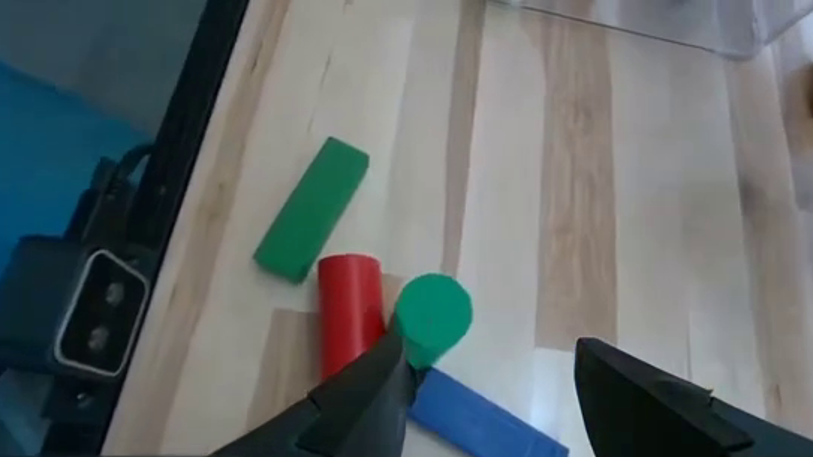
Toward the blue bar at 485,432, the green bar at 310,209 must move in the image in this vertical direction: down.
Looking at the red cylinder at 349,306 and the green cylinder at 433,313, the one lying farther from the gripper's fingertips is the red cylinder.
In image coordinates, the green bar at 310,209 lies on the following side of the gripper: left.
